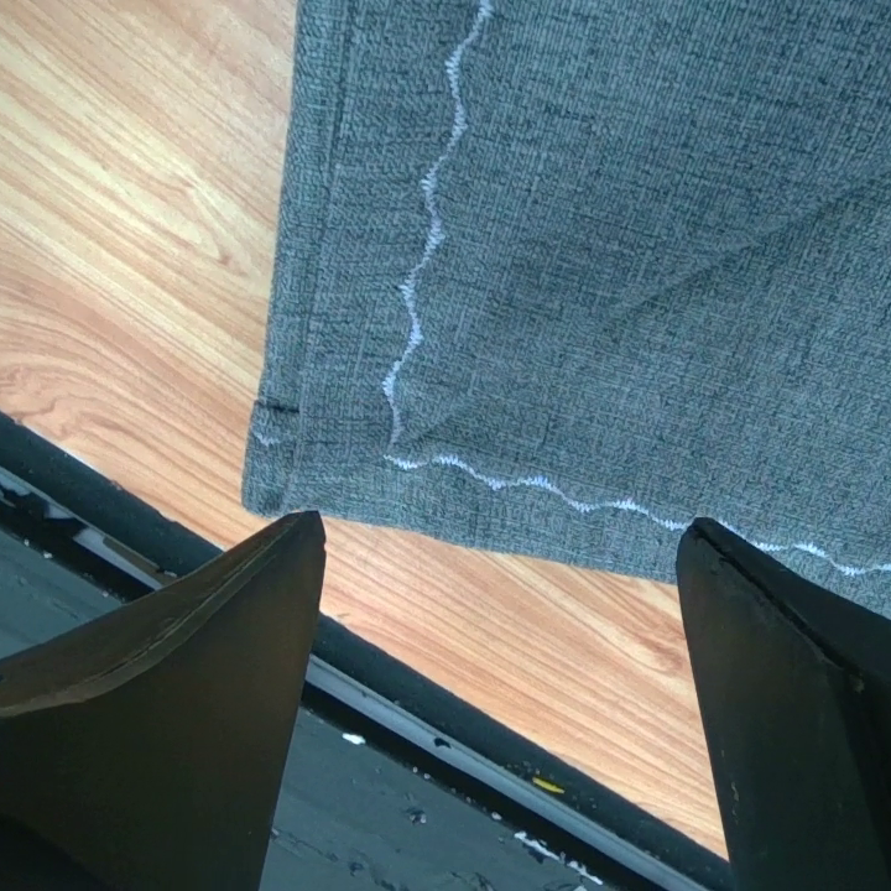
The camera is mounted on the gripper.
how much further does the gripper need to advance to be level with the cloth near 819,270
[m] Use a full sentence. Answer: The forward distance from the fingertips along the gripper's pointing direction to the cloth near 819,270 is 0.053 metres.
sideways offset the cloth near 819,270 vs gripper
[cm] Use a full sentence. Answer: Laterally, the cloth near 819,270 lies away from the gripper tips by 6.8 centimetres to the right.
